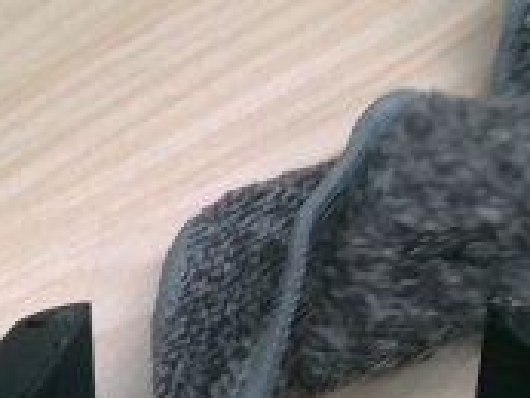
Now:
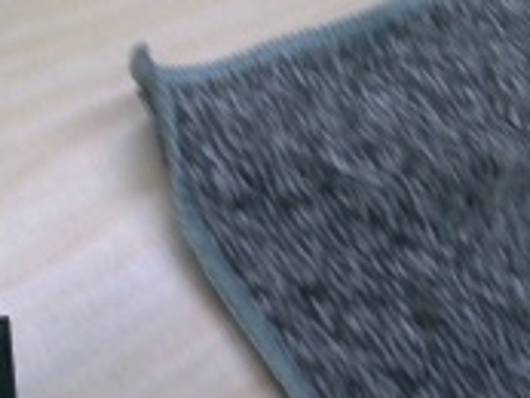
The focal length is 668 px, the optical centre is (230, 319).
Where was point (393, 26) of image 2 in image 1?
out of view
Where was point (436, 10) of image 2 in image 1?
out of view
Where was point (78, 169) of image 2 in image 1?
out of view
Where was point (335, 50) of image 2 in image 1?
out of view
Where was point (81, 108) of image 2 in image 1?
out of view
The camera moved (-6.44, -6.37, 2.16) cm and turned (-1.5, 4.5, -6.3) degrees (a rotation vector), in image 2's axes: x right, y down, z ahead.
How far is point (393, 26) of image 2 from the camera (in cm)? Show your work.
Same point in image 1: out of view, so can't triangulate
Depth ≈ 17.7 cm
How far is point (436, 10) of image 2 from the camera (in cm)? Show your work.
Same point in image 1: out of view, so can't triangulate
Depth ≈ 18.0 cm
